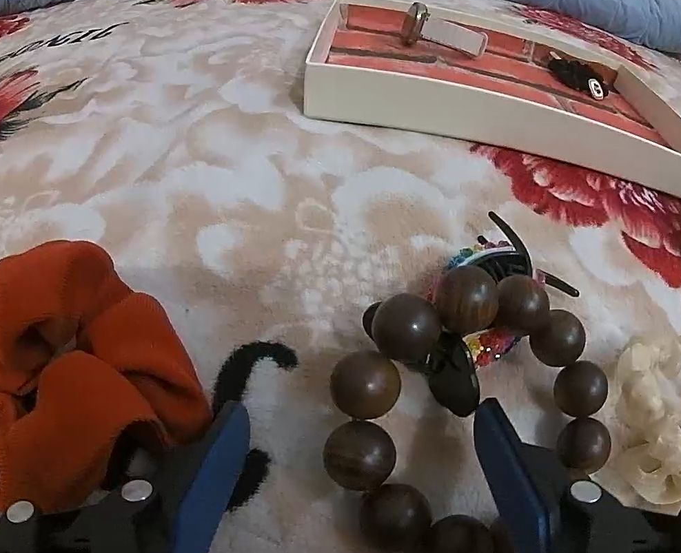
The surface at (202, 470) lies at roughly 79 mm from the camera.
A straight line from the surface at (110, 32) to the surface at (675, 102) would be 708 mm long.
The segment joining the surface at (596, 183) and the surface at (263, 378) has a length of 236 mm.
In this image, the depth of the surface at (504, 490) is roughly 81 mm.
